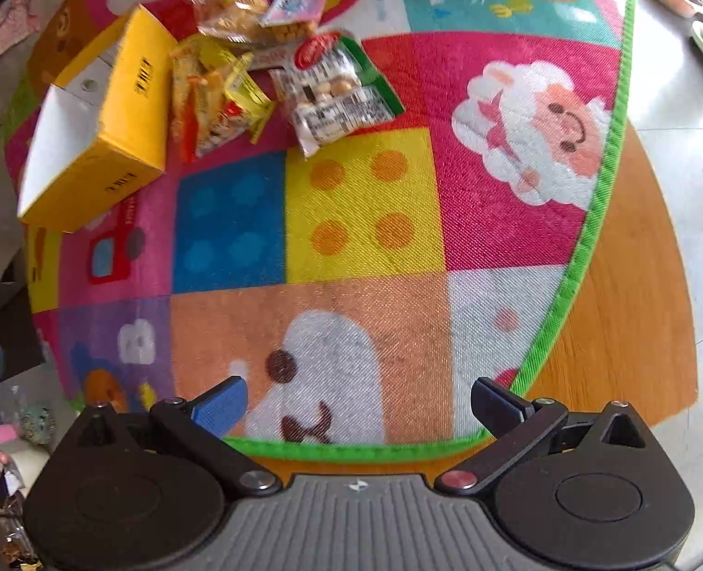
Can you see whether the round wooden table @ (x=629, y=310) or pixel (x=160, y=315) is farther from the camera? Pixel (x=160, y=315).
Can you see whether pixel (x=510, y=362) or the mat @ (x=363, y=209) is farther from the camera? The mat @ (x=363, y=209).
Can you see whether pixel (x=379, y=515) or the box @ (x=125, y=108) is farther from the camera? The box @ (x=125, y=108).
